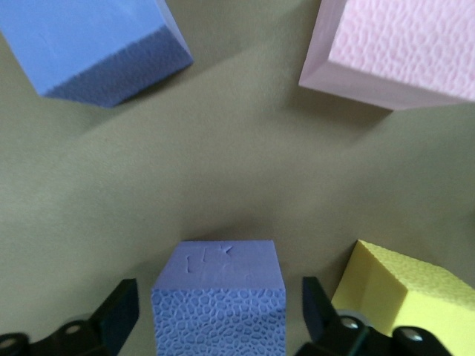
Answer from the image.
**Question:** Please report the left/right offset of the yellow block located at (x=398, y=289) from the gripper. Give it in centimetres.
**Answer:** Right 8.4 cm

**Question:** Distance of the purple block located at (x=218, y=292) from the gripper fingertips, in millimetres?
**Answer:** 38 mm

